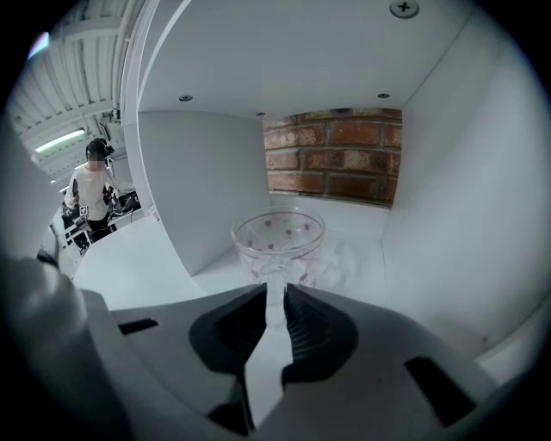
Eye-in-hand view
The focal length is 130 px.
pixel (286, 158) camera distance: 33.9 centimetres
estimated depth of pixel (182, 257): 15.9 centimetres
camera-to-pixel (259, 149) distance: 25.4 centimetres
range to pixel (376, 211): 20.2 centimetres
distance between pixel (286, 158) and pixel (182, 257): 32.9 centimetres
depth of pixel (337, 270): 17.3 centimetres
